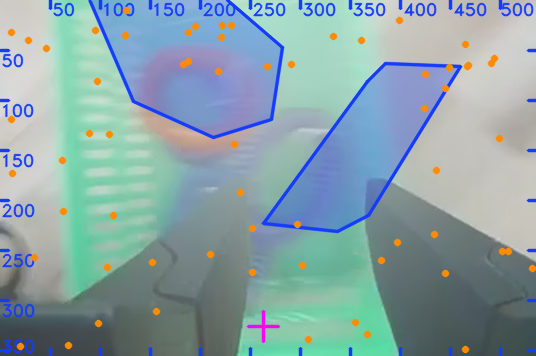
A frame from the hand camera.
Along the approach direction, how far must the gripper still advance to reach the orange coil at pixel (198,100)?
~11.6 cm
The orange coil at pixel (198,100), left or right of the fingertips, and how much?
left by 3.7 cm
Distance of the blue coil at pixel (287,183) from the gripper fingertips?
~10.4 cm
